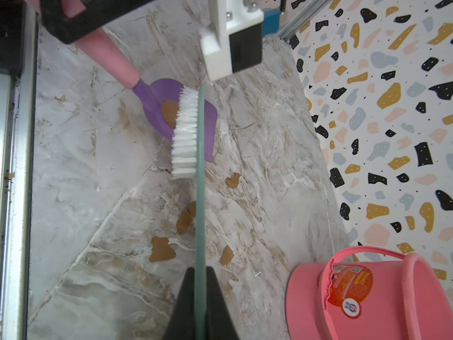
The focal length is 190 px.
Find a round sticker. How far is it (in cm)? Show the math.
Pixel: (349, 286)
Opposite edges: (346, 315), (355, 265)
Size in pixels = sqrt((355 - 346)^2 + (315 - 265)^2) = 51 px
Real size ≈ 7.2 cm
Distance = focal length * real size / size in pixels = 190 * 7.2 / 51 = 26.8 cm
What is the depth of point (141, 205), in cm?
25.6
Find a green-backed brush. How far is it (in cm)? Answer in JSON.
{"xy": [185, 133], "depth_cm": 12.2}
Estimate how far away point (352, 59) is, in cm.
57.4
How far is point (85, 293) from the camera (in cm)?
20.2
